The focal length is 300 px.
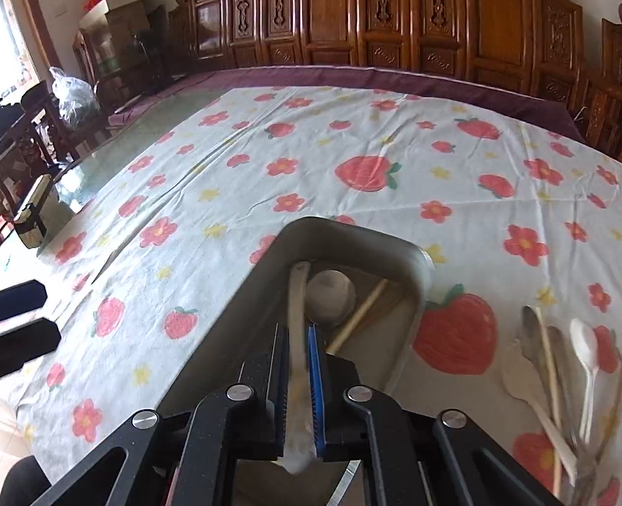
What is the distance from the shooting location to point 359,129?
44.7 cm

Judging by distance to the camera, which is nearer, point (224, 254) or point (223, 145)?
point (224, 254)

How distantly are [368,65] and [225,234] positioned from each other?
1.108 metres

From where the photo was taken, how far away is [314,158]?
1.323 feet

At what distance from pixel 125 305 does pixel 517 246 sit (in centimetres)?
41.8

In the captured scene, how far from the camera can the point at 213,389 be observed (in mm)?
203

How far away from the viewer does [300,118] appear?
0.500 meters

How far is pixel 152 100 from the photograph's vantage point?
1.166 meters

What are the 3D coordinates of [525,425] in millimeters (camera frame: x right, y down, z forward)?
(162, 126, 157)

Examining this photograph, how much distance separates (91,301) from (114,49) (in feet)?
5.720

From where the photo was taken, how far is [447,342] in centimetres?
21.5

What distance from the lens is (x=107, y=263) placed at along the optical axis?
326 mm

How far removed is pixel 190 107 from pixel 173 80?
42.03 inches

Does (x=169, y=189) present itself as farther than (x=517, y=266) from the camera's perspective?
Yes

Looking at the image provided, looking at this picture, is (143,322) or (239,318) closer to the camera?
(239,318)

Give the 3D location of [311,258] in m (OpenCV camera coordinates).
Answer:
(0.001, 0.005, 0.272)

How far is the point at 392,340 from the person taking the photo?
222 mm

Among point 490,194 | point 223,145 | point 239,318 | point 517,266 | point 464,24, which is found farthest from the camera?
point 464,24

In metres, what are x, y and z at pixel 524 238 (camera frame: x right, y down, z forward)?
(0.231, -0.017, 0.269)

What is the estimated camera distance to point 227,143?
47.8 centimetres

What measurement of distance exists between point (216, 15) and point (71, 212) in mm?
1400

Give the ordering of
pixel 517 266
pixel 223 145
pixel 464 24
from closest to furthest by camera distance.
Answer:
1. pixel 517 266
2. pixel 223 145
3. pixel 464 24

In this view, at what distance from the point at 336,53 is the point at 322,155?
0.991 meters
